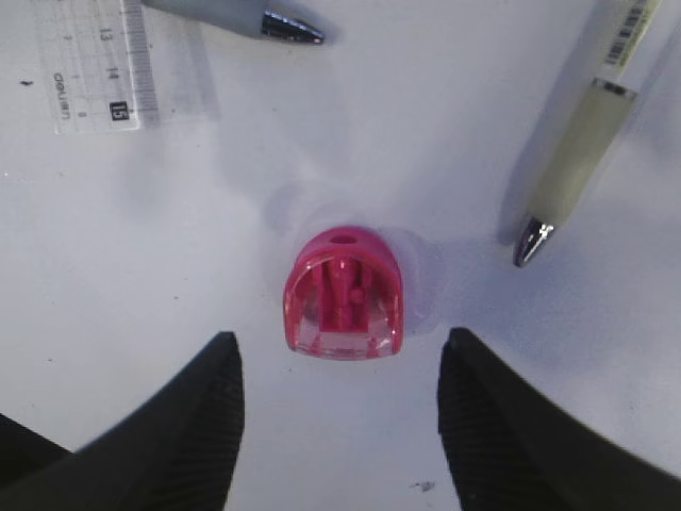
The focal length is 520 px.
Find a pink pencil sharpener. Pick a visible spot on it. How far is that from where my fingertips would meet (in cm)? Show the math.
Where the fingertips would meet: at (337, 344), depth ≈ 12.1 cm
Pink pencil sharpener: at (343, 293), depth ≈ 15.5 cm
Ahead = object depth - fingertip depth = 15.5 - 12.1 = 3.4 cm
Right of the fingertips ≈ 0.1 cm
Down from the fingertips ≈ -0.8 cm
Distance = √(ahead² + right² + down²) = √(3.4² + 0.1² + (-0.8)²) = 3.5 cm
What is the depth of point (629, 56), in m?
0.131
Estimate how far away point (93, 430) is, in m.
0.205
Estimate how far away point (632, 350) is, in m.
0.168
